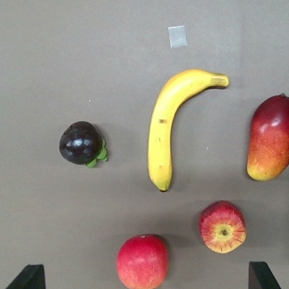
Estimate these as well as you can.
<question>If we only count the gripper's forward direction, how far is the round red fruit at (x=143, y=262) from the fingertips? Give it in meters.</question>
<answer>0.303 meters</answer>
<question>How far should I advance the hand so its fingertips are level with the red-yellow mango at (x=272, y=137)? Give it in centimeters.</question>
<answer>29.2 centimeters</answer>
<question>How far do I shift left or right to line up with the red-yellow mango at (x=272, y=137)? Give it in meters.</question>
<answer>0.143 meters to the right</answer>
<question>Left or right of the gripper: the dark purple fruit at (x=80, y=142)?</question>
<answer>left</answer>
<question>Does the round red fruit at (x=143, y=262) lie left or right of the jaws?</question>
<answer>left</answer>
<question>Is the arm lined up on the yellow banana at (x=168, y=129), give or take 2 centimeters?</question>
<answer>no</answer>
